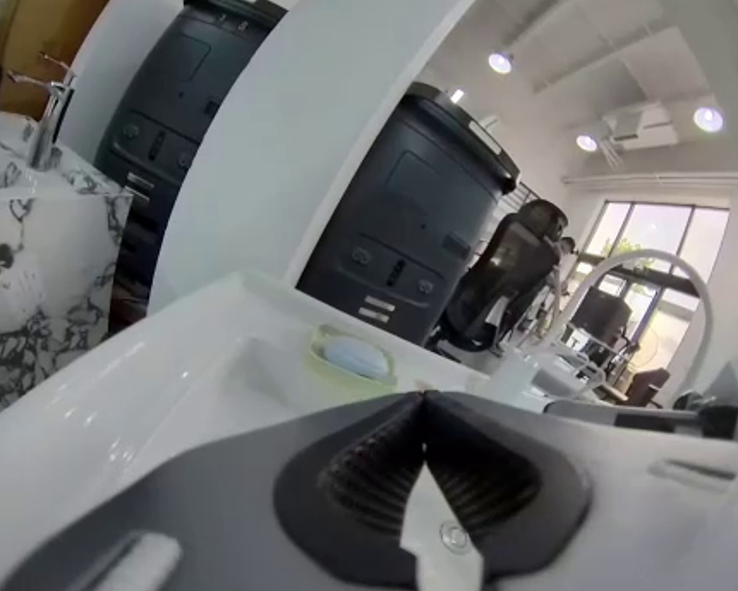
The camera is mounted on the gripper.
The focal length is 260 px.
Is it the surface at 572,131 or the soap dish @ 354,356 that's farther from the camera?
The surface at 572,131.
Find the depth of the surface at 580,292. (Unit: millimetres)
Around 314 millimetres.
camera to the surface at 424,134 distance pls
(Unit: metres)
Around 0.599 metres.
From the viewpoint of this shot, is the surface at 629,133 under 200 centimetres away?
No.
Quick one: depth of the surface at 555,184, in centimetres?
Around 503.0 centimetres.
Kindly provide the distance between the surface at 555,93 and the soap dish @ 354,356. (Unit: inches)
Around 287.5 inches.
